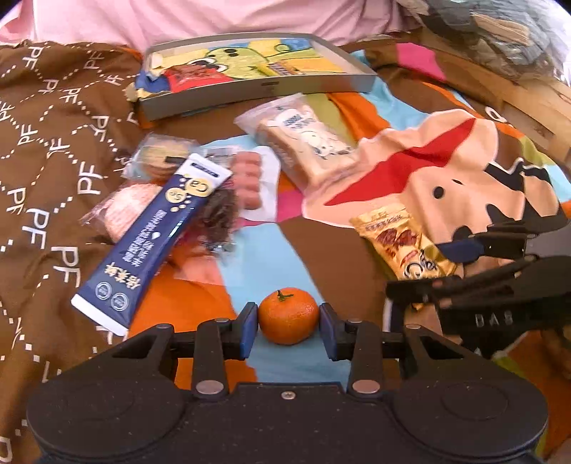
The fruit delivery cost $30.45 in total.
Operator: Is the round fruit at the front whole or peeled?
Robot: The fruit is whole, with its peel still on.
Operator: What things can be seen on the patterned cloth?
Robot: A small orange fruit, a dark blue box, several plastic packets, a tray and black robot grippers.
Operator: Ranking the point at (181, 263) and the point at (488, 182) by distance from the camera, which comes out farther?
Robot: the point at (488, 182)
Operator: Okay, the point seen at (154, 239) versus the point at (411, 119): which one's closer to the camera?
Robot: the point seen at (154, 239)
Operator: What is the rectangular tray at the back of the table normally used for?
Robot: A tray is normally used for holding or carrying things together.
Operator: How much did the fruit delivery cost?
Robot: The fruit delivery cost $30.45.
